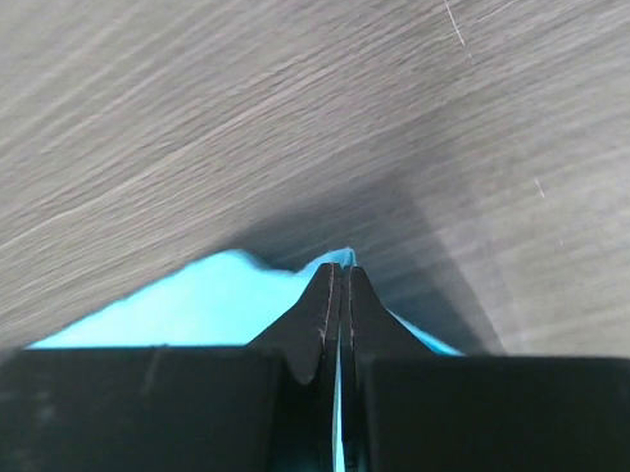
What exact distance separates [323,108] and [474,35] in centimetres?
6.1

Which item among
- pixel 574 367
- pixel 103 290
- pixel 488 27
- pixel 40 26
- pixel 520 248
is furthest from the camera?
pixel 103 290

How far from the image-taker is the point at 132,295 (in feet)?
0.862

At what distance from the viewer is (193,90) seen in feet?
0.693

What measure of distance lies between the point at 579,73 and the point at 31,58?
0.233 metres

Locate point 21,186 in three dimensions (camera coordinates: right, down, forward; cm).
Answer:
(-15.0, -2.5, 26.5)

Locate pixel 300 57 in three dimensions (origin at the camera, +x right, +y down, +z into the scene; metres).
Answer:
(-0.005, -0.068, 0.190)

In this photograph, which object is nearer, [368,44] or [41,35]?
[368,44]

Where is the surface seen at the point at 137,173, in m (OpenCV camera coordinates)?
(-0.081, -0.029, 0.236)

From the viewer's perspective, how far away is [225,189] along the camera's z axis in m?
0.222

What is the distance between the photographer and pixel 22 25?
23.2 centimetres

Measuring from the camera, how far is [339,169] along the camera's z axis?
0.200 m

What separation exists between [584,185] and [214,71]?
14.8cm

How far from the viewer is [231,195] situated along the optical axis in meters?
0.222

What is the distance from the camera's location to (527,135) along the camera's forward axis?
0.170 metres

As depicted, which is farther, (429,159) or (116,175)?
(116,175)

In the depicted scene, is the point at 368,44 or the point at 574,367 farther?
the point at 368,44

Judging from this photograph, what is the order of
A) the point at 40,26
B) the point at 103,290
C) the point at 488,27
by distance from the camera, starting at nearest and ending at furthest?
the point at 488,27 < the point at 40,26 < the point at 103,290

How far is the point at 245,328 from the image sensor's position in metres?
0.239

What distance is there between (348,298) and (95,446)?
0.084 m

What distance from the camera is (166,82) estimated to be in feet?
0.704

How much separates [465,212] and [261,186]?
8.5 cm

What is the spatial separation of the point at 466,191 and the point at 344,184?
0.157 ft
